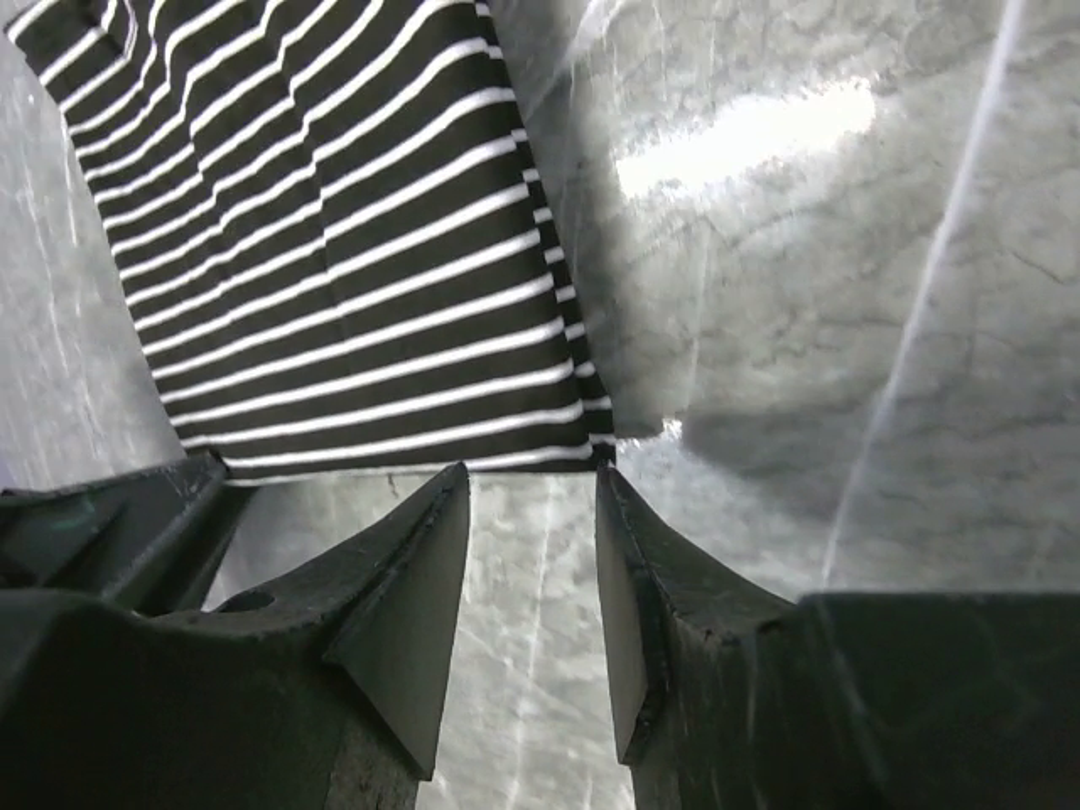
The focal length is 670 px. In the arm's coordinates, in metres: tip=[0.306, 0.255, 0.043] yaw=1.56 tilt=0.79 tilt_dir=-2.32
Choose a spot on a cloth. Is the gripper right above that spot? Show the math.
Cloth: pixel (309, 169)
Going straight down, the gripper lands at: (554, 469)
Gap right in the image ≈ -0.082 m
Gap up in the image ≈ 0.065 m
Image right, in the arm's axes = (cos(yaw), sin(yaw)) = (cos(1.56), sin(1.56)) = (0.011, 1.000)
Image up, in the arm's axes = (-sin(yaw), cos(yaw)) = (-1.000, 0.011)
Move = gap right × image right + gap up × image up = -0.082 × (0.011, 1.000) + 0.065 × (-1.000, 0.011) = (-0.066, -0.081) m
Goal = tip + move = (0.306, 0.255) + (-0.066, -0.081) = (0.240, 0.174) m
Length of the move = √((-0.066)² + (-0.081)²) = 0.104 m
Lined up (within 0.02 m)? 0.104 ≥ 0.02, so no
